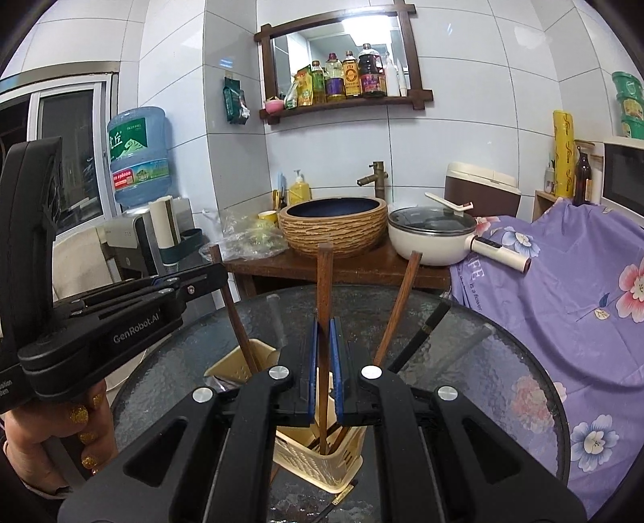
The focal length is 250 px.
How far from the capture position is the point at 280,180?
1145 mm

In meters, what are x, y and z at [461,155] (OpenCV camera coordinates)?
(0.583, -0.436, 0.855)

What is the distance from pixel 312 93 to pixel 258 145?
355mm

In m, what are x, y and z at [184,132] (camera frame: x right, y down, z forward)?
(-0.541, -0.504, 0.772)

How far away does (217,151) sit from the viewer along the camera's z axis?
816mm

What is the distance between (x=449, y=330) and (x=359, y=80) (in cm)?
92.5

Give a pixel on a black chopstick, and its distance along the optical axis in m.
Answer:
[422,334], 0.141 m

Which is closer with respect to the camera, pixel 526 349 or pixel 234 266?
pixel 526 349

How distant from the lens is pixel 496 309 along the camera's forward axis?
0.522m

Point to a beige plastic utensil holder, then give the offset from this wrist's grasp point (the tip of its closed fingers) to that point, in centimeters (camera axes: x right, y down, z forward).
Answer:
(317, 470), offset (-0.5, 14.1, 2.4)

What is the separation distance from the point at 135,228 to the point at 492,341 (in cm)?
103.9

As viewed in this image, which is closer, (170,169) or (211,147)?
(211,147)

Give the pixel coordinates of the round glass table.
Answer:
(462, 362)

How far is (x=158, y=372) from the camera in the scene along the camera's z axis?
14.79 inches

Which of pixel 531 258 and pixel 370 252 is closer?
pixel 531 258

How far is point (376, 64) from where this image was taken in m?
0.723

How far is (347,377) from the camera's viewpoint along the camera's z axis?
0.078 m

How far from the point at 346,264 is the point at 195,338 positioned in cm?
47.3

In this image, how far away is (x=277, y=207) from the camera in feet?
3.717

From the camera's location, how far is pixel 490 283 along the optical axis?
55.3 cm
